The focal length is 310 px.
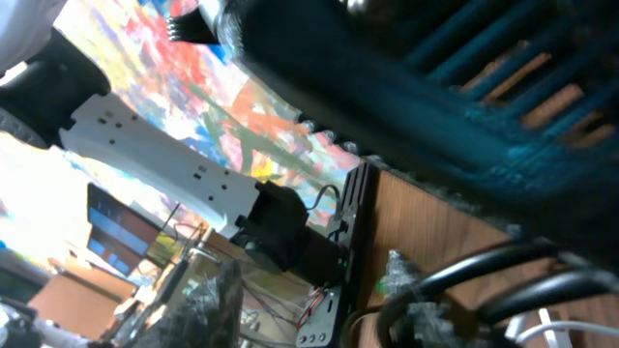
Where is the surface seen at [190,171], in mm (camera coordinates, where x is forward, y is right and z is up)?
(326, -121, 1)

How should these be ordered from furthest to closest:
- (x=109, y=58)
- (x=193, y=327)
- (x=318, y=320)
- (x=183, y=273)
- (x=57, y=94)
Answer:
1. (x=183, y=273)
2. (x=109, y=58)
3. (x=318, y=320)
4. (x=57, y=94)
5. (x=193, y=327)

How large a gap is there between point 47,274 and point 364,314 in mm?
4136

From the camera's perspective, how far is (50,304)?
298.6cm

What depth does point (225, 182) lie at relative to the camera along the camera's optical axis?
0.34m

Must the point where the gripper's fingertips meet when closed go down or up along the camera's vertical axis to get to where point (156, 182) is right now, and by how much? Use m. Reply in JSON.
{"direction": "up", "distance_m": 0.025}

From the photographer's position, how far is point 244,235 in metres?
0.34

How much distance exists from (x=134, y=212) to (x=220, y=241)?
40.6 cm

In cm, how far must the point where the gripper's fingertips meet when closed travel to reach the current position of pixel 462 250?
25.7

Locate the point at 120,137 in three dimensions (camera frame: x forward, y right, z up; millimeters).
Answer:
(303, -181, 34)

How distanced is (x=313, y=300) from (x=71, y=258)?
10.364 feet

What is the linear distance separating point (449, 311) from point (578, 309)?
8.42 inches

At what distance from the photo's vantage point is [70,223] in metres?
2.17

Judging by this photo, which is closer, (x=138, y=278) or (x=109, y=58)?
(x=109, y=58)

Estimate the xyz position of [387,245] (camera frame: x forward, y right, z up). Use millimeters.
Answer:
(396, 102, -91)

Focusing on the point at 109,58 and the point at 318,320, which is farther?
the point at 109,58

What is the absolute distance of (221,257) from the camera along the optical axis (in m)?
1.50

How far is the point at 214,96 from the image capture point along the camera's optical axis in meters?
1.04

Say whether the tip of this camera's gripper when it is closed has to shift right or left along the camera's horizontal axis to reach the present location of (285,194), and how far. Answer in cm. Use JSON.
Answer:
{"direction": "left", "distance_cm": 2.4}

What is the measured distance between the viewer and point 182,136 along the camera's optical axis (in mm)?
1232

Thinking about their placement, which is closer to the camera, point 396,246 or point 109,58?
point 396,246

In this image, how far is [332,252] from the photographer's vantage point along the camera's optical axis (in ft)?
1.29

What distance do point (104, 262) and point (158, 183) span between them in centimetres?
275.0

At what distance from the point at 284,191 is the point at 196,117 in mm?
877

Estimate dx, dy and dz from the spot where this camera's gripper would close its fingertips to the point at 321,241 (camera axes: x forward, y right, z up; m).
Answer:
(0.303, 0.019, -0.052)

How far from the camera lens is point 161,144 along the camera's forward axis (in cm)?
32.0

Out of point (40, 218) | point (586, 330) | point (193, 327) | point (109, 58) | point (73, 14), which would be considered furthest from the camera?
point (40, 218)
